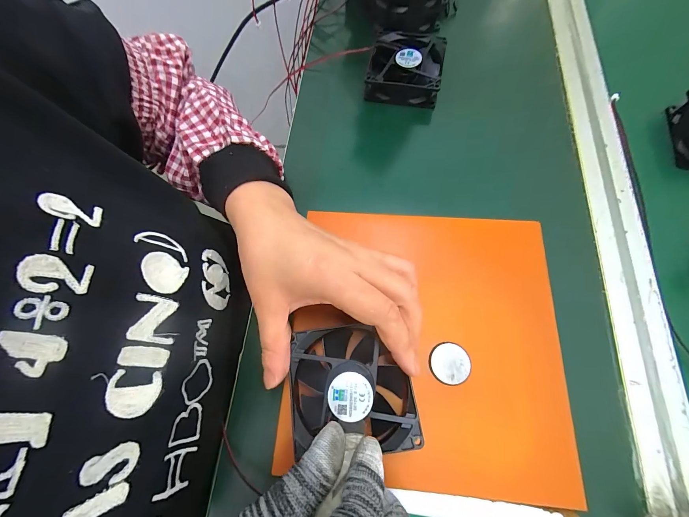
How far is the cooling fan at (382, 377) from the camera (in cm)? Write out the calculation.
Edge pixels: (297, 332), (297, 460)
Real size: about 8.5 cm
Size in pixels = 460 - 332 = 128 px
Focal length: about 290 px
Distance = focal length * real size / size in pixels = 290 * 8.5 / 128 = 19.3 cm
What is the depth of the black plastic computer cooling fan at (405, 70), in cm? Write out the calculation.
Edge pixels: (367, 71), (442, 71)
Real size: about 8.6 cm
Size in pixels = 442 - 367 = 75 px
Distance = focal length * real size / size in pixels = 290 * 8.6 / 75 = 33.3 cm
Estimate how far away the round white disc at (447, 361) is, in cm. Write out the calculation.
Edge pixels: (450, 342), (450, 386)
Real size: about 3.2 cm
Size in pixels = 386 - 342 = 44 px
Distance = focal length * real size / size in pixels = 290 * 3.2 / 44 = 21.1 cm
